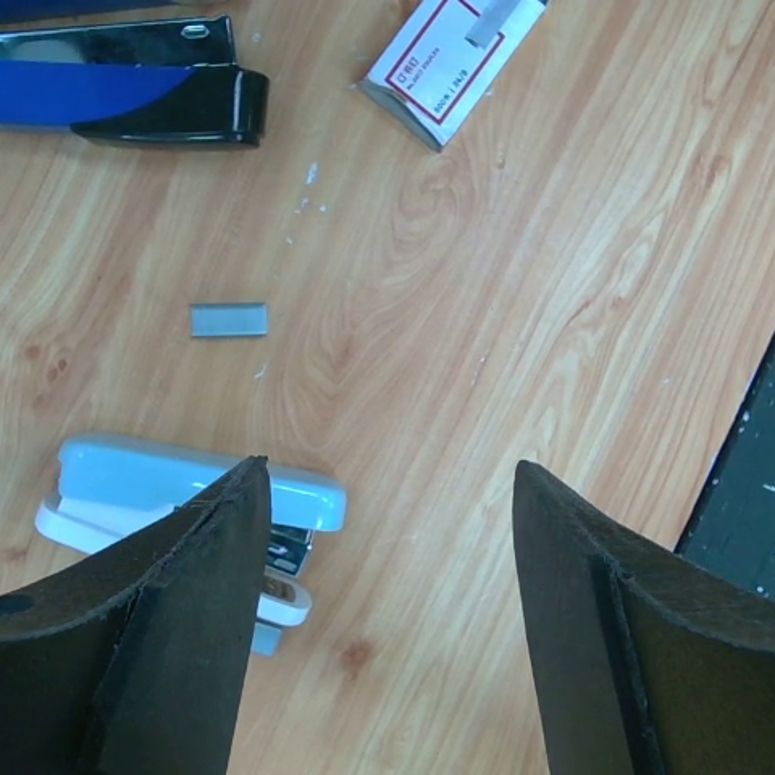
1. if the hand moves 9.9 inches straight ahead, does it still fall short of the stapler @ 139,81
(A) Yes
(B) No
(B) No
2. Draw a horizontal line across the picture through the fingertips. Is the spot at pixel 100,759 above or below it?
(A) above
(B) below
(B) below
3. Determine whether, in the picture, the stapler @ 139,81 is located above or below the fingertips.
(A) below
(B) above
(B) above
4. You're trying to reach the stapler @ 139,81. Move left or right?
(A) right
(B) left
(B) left
